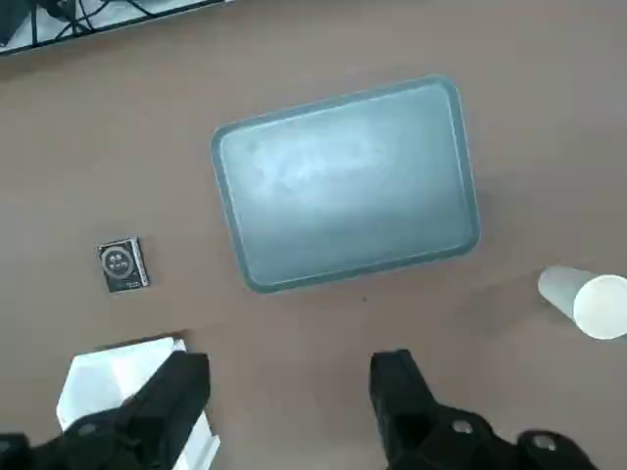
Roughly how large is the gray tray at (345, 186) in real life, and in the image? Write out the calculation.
Physical span ~ 35.3 cm
Edges: (226, 216), (468, 159)
Span in the image = sqrt((468 - 226)**2 + (216 - 159)**2) = 249 px
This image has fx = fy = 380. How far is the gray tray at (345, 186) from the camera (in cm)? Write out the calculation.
Distance = focal length * physical span / span in the image = 380 * 35.3 / 249 = 53.9 cm
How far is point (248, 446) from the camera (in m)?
0.61
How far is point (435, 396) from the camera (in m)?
0.58
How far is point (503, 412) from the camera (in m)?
0.58
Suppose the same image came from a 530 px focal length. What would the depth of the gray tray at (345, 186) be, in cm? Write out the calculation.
Distance = focal length * physical span / span in the image = 530 * 35.3 / 249 = 75.1 cm
